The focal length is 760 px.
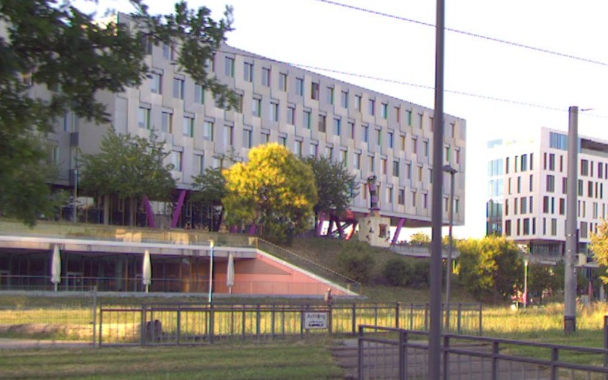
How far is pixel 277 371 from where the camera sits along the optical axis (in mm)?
10279

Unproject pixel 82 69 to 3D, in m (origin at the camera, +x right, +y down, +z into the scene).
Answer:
(-1.52, -0.79, 5.48)

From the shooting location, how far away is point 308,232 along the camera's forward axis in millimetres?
76354

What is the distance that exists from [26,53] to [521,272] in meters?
71.1

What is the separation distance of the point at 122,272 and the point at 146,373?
182 feet

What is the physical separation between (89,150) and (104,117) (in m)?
67.1

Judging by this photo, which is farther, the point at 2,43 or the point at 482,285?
the point at 482,285

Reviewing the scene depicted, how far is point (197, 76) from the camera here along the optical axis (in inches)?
240

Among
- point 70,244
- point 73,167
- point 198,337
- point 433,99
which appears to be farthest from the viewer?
point 73,167

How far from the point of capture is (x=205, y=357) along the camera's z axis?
1199 cm

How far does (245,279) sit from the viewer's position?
6886 cm

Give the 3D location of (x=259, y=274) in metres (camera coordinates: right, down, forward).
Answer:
(-3.89, 7.38, 68.36)

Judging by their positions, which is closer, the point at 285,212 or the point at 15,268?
the point at 15,268

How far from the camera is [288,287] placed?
67184mm

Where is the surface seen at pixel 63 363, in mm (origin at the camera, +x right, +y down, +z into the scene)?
(-3500, 2446, 11169)

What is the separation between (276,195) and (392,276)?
1278cm

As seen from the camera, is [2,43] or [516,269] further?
[516,269]

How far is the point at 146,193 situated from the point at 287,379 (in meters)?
72.4

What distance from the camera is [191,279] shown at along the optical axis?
7058cm

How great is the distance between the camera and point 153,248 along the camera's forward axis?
210ft

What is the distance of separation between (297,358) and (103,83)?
7201 millimetres

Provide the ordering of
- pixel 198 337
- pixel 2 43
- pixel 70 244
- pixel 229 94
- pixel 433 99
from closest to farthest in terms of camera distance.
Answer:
pixel 2 43
pixel 229 94
pixel 433 99
pixel 198 337
pixel 70 244

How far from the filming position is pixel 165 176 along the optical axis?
70981mm
